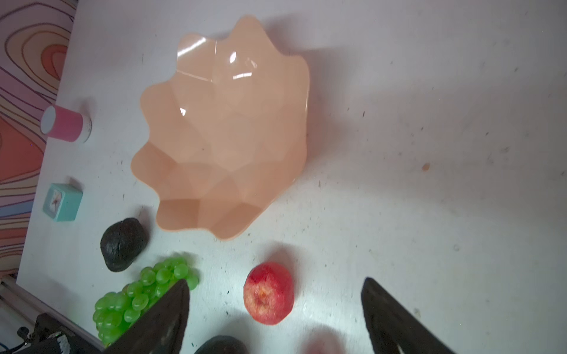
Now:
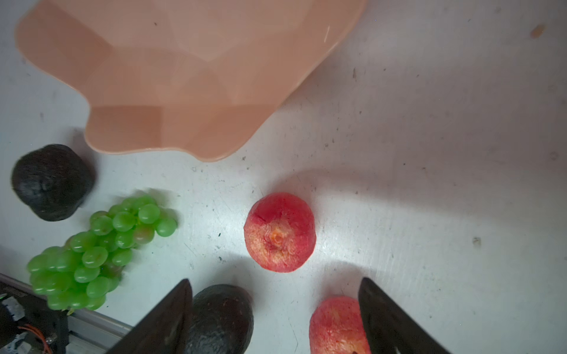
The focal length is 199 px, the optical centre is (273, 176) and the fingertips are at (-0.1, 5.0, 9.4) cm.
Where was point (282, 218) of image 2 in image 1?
[266, 280]
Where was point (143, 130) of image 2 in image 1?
[187, 215]
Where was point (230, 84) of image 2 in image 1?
[242, 187]
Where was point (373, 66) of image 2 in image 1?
[330, 180]
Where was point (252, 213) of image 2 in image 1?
[249, 275]
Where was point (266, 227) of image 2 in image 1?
[256, 287]
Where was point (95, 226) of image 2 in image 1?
[144, 278]
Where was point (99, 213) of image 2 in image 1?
[147, 268]
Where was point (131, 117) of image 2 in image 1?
[181, 206]
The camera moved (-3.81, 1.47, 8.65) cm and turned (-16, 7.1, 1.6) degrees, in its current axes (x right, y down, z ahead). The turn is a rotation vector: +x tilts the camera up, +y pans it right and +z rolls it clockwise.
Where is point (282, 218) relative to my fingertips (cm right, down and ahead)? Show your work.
Same point in image 1: (266, 280)
Lens distortion: small
Corrected for the turn = (266, 280) rotated by (16, -7.1, -1.6) degrees = (245, 218)
Shift in x = 245 - 282 = -37 px
Pixels from centre = 245 - 273 = -28 px
Depth = (focal length * move right - pixels from centre * move ahead) / shift = (199 * (-3.81) - (-28) * 8.65) / (-37) = (-758.19 - (-242.2)) / (-37) = -515.99 / (-37) = 13.9 cm
Right of the camera = (x - centre x) * depth / focal length = (282 - 273) * 13.9 / 199 = 0.6 cm
Down from the camera = (y - centre y) * depth / focal length = (218 - 176) * 13.9 / 199 = 2.9 cm
Offset = (right, down, depth) - fingertips = (0.6, 2.9, 13.9) - (-0.1, 5.0, 9.4) = (0.7, -2.1, 4.5) cm
Is that point where the fingertips would close? no
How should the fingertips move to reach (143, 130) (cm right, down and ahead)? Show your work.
Same point in image 1: (187, 215)
Lens distortion: small, but non-square pixels can throw off triangulation
Depth ~ 15.2 cm
Right of the camera ~ -9.9 cm
Down from the camera ~ -3.3 cm
Offset = (right, down, depth) - fingertips = (-9.9, -3.3, 15.2) - (-0.1, 5.0, 9.4) = (-9.8, -8.3, 5.8) cm
Is that point where the fingertips would close? no
